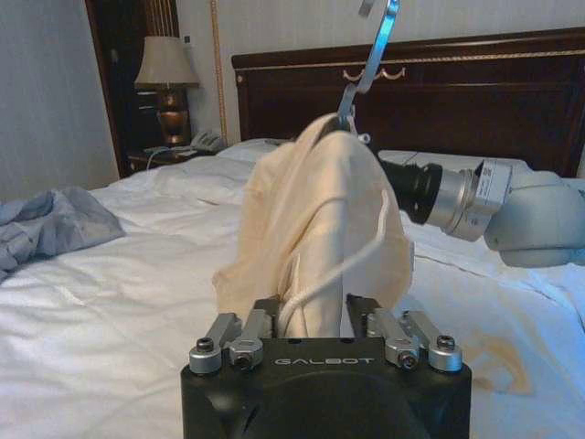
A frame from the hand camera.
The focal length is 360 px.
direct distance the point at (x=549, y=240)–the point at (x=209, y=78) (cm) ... 262
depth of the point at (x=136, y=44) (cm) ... 314
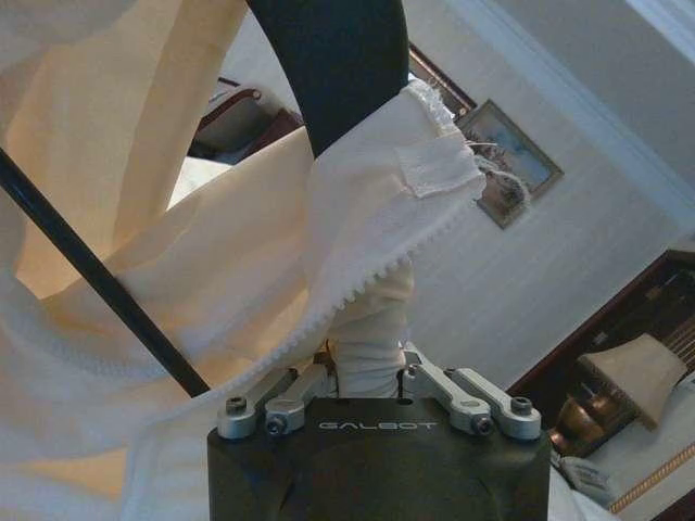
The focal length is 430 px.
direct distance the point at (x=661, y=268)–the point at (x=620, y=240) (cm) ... 33
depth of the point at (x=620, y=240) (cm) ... 319
